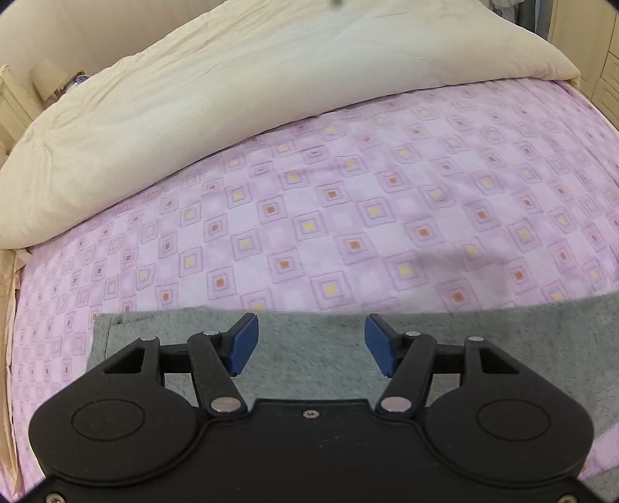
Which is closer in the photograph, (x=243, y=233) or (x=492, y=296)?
(x=492, y=296)

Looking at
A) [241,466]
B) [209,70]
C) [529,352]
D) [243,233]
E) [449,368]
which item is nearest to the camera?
[241,466]

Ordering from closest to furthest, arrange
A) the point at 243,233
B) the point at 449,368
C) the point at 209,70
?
the point at 449,368 < the point at 243,233 < the point at 209,70

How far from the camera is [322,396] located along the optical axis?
8.65 inches

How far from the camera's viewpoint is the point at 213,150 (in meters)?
0.380

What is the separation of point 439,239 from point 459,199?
0.198ft

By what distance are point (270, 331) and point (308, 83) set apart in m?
0.328

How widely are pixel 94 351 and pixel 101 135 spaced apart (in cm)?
40.4

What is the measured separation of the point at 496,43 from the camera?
1.090 ft

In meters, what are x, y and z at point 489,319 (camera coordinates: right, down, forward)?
(0.163, 0.055, 0.222)

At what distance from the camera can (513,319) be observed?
0.216 m

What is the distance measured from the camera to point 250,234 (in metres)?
0.314

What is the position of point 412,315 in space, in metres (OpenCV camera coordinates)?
(0.090, 0.050, 0.241)

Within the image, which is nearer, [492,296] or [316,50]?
[492,296]

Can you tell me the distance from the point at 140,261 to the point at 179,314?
0.111 metres

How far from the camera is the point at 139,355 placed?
84 millimetres

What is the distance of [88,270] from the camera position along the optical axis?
349mm

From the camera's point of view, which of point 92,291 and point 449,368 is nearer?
point 449,368

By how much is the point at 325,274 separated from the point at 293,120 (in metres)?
0.239

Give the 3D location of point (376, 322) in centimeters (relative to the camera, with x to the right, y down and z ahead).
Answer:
(3.0, 2.9, 12.8)

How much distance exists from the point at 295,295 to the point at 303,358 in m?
0.062

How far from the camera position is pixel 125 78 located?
0.541m

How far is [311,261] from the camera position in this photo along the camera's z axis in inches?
11.20
